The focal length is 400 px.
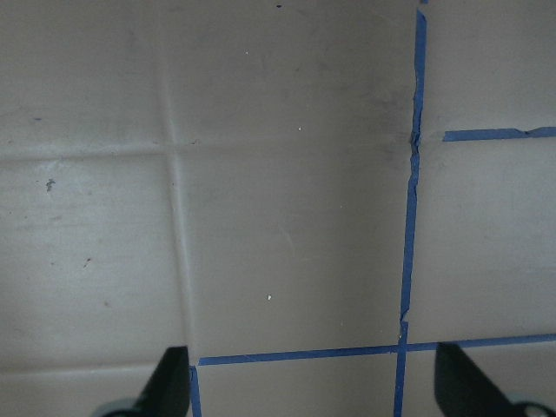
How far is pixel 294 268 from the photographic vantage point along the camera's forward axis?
0.426 m

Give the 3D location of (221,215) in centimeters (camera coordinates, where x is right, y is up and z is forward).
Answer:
(-6.0, -0.8, 40.6)

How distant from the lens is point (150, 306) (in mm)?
430

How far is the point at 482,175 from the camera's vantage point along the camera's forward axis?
0.410 meters

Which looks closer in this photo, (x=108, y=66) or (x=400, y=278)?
(x=108, y=66)

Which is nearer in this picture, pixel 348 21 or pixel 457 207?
pixel 348 21

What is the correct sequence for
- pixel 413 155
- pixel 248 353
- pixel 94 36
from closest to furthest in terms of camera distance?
1. pixel 94 36
2. pixel 413 155
3. pixel 248 353

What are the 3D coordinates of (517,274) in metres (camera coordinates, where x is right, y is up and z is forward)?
(0.261, -0.074, 0.445)

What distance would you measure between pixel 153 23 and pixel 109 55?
48 millimetres

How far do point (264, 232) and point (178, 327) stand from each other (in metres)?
0.144

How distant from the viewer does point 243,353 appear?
45.3 cm

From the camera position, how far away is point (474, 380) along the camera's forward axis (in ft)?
0.379

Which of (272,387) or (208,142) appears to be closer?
(208,142)

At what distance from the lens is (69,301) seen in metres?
0.422

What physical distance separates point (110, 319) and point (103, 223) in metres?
0.108

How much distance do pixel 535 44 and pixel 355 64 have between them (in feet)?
0.566

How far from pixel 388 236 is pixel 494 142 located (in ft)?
0.459

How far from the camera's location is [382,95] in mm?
382

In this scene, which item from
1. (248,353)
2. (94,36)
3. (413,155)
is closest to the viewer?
(94,36)

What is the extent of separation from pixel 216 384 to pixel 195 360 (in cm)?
4.1

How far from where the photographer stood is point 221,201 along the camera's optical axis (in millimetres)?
402

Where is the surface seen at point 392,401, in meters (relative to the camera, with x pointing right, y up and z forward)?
(0.134, -0.235, 0.486)

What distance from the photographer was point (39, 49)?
1.159 feet
